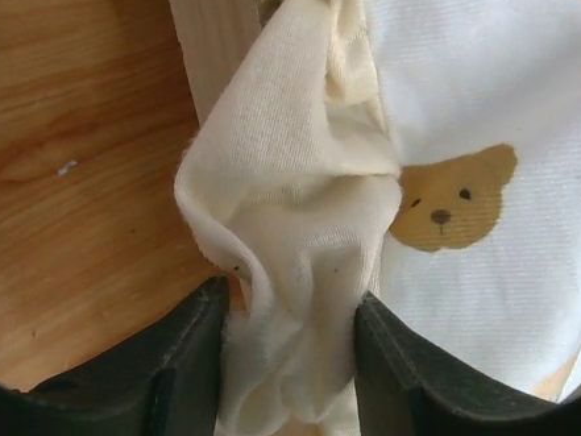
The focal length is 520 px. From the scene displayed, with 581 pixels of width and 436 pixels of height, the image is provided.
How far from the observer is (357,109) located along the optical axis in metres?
0.137

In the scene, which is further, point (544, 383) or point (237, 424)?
point (544, 383)

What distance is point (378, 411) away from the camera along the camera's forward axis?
0.309 ft

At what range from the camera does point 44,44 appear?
0.208m

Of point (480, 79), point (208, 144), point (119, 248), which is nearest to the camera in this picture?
point (208, 144)

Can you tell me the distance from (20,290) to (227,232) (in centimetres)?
12.9

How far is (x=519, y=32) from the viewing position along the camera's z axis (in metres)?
0.139

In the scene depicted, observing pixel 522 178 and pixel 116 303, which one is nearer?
pixel 522 178

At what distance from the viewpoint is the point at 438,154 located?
14.6 cm

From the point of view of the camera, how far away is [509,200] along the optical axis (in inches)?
5.62

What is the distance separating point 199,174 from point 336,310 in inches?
1.81

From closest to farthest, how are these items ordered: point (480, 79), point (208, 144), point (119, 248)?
point (208, 144), point (480, 79), point (119, 248)

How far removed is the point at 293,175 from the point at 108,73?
0.141m

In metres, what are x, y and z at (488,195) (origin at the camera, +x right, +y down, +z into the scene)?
(0.055, -0.006, 0.143)

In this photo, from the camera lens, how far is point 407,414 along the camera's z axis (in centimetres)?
7.1

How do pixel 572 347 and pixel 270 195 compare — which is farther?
pixel 572 347

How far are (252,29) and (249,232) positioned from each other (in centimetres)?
5.1

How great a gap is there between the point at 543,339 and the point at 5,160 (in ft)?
0.657

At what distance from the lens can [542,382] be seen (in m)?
0.154

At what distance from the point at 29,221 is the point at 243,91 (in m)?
0.133

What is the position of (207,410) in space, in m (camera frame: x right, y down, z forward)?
(-0.019, 0.043, 0.113)

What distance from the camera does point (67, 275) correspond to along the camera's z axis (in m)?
0.218

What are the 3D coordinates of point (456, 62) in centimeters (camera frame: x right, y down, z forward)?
(4.4, -4.2, 13.8)
